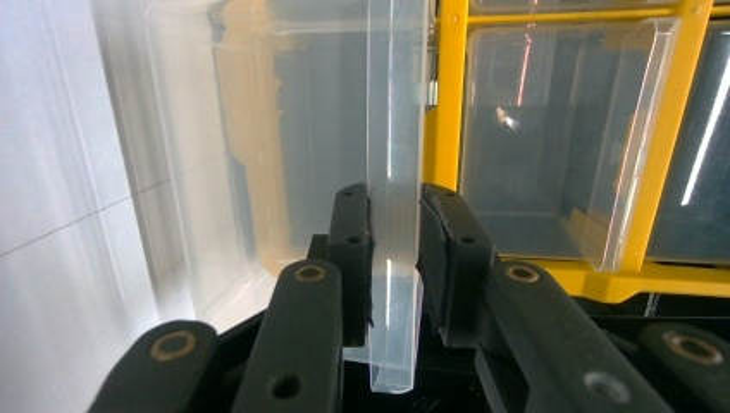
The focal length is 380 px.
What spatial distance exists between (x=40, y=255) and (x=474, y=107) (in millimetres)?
179

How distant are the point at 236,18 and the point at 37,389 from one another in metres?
0.160

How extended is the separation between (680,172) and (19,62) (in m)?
0.256

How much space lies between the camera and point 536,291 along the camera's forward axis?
0.218 feet

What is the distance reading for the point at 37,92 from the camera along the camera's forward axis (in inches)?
4.00

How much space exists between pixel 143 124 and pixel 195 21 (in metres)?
0.061

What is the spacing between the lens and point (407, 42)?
7.7 centimetres

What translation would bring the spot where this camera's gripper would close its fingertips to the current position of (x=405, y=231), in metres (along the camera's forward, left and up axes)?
(-0.025, -0.001, 0.001)

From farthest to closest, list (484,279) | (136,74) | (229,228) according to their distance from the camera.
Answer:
(229,228) > (136,74) > (484,279)

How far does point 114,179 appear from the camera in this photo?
0.419 ft

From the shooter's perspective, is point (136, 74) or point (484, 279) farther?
point (136, 74)

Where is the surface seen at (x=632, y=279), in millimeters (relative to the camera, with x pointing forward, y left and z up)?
(186, -134, -37)

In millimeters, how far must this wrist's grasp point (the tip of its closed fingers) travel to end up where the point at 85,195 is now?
97

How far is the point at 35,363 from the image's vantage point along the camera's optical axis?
10.4cm

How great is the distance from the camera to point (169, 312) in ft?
0.519

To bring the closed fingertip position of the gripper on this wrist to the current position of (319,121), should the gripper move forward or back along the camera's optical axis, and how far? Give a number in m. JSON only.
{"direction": "forward", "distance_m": 0.080}

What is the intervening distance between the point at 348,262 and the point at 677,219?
0.628 feet

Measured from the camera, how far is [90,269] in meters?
0.120

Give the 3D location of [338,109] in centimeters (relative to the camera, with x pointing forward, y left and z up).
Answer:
(18.9, 1.3, 4.9)

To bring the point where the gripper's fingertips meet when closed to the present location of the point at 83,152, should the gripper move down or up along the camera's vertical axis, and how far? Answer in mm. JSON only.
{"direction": "up", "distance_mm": 23}

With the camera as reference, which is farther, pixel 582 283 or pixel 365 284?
pixel 582 283

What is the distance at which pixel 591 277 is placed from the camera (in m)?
0.191

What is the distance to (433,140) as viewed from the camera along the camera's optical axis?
18.7cm

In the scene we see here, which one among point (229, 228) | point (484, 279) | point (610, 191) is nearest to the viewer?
point (484, 279)

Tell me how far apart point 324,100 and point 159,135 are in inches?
3.06

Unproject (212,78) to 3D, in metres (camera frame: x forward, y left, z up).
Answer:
(0.183, 0.074, 0.063)
